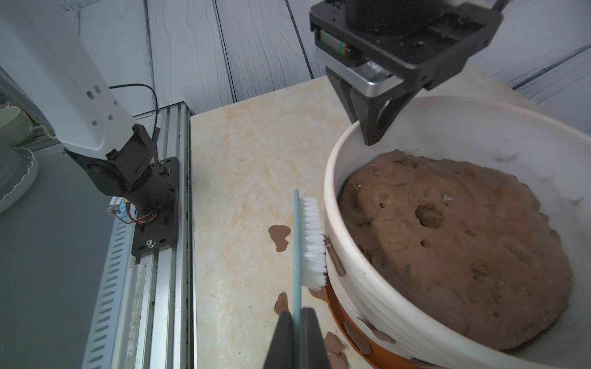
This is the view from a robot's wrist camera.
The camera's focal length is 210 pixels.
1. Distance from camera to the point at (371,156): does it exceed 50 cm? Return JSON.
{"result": false}
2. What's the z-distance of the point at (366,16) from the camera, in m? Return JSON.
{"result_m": 0.123}
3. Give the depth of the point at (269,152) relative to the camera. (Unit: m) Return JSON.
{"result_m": 0.425}
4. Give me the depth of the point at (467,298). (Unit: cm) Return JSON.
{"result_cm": 14.3}
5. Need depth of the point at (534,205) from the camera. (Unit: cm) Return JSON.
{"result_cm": 17.0}
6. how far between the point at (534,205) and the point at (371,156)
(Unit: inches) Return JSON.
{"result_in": 5.2}
